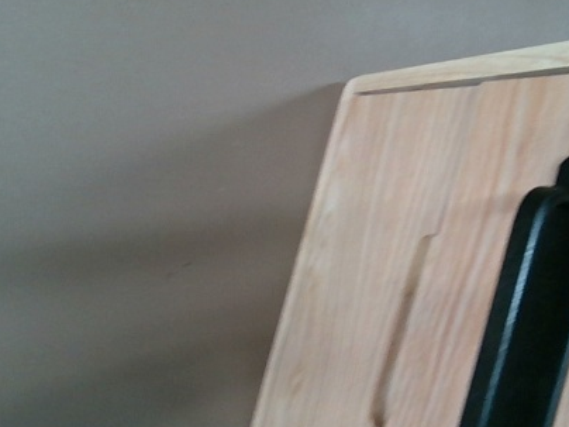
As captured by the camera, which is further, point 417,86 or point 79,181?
point 79,181

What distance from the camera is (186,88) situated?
392 mm

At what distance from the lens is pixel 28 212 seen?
0.36m

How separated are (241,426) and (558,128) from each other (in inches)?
13.49

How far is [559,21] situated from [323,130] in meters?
0.30

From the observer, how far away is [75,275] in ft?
1.24

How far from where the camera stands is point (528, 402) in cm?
19.6

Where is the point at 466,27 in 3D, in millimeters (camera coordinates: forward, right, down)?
(491, 166, -168)

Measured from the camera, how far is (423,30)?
1.545ft

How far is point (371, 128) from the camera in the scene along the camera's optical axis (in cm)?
38.3

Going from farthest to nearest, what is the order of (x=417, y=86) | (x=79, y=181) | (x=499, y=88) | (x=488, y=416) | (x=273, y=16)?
(x=273, y=16) > (x=79, y=181) > (x=417, y=86) > (x=499, y=88) > (x=488, y=416)

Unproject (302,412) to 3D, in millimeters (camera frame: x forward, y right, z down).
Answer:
(389, 13, 144)

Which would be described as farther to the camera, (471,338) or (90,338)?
(90,338)

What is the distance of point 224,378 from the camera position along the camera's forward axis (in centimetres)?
43.7

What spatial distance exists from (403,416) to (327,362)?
0.311 ft

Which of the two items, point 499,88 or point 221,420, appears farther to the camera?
point 221,420

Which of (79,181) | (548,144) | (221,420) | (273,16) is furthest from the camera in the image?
(221,420)

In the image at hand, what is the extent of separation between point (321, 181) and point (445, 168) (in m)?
0.15

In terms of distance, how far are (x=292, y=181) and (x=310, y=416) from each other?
17.9 cm

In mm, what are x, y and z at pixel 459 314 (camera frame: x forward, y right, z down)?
(262, 87, 50)

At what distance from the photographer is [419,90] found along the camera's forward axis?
13.27 inches

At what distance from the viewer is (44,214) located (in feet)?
1.20

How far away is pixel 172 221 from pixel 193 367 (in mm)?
116
